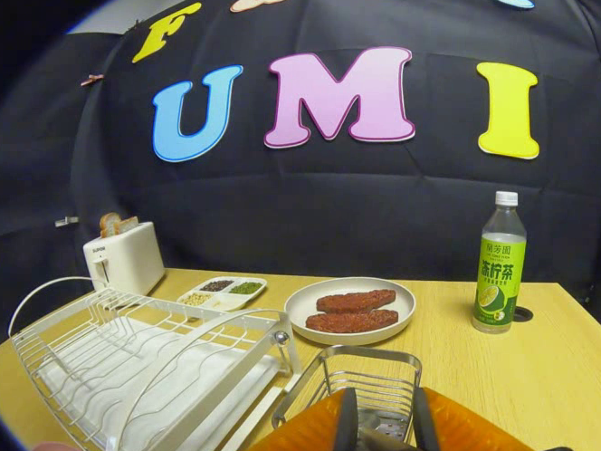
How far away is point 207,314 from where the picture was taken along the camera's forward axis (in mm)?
315

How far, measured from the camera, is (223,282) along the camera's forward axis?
602 mm

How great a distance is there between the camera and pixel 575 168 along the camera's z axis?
47.6 cm

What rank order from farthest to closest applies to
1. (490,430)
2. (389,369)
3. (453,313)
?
(453,313) → (389,369) → (490,430)

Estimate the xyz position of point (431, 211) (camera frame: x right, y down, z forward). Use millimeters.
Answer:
(274, -40, 588)

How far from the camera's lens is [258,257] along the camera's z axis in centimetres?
72.1

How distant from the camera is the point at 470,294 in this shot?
0.42 meters

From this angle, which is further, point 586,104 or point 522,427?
point 586,104

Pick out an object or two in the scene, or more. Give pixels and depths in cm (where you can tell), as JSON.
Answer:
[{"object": "green-labelled bottle", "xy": [501, 265], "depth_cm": 28.5}, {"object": "white wire dish rack", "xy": [148, 369]}, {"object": "small divided dish", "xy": [223, 292], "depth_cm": 53.3}, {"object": "wire basket", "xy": [363, 367]}, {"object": "white toaster", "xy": [123, 257]}]

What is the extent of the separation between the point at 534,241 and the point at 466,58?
21.46 inches

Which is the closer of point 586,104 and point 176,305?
point 176,305

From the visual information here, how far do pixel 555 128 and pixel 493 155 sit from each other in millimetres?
205

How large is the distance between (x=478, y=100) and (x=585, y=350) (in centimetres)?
61.2

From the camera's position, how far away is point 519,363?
0.730ft

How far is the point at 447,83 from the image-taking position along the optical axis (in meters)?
0.55

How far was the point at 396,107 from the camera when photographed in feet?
1.92

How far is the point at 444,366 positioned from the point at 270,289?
0.37 meters

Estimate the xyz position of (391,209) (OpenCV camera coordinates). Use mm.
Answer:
(191, -42, 613)
